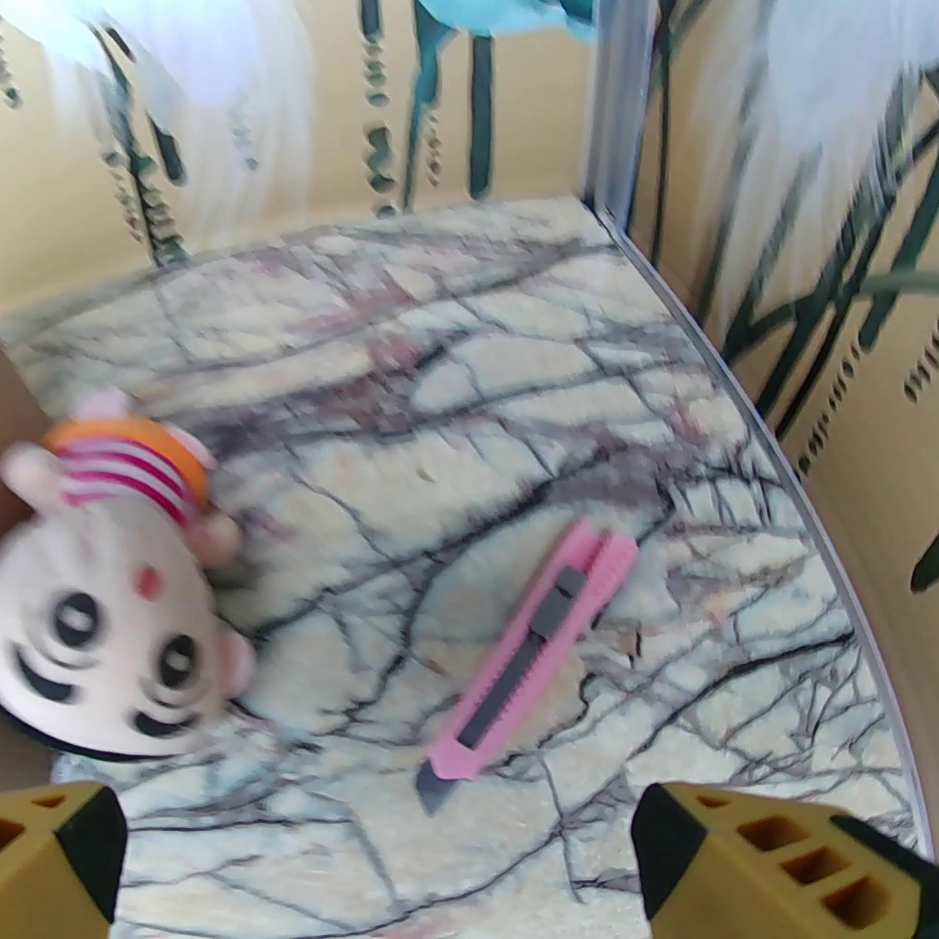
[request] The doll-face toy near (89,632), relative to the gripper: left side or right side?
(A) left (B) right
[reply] A
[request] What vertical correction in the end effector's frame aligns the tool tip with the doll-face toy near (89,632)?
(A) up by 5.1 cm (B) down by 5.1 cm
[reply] B
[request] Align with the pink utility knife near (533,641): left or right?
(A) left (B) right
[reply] B
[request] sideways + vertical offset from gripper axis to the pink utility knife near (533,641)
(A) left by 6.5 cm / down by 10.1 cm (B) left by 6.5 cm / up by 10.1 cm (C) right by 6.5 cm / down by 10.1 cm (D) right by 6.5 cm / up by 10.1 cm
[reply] C
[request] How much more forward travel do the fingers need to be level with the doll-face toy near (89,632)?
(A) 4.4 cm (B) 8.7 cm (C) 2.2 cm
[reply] B
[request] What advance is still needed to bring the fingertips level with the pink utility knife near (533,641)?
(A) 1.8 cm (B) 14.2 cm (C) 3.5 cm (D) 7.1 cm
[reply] B
